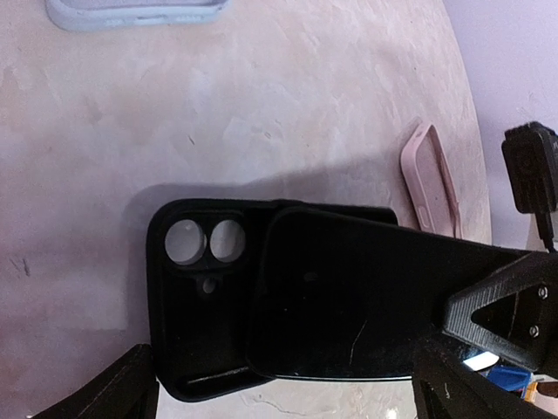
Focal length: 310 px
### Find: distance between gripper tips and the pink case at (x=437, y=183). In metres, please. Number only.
0.235

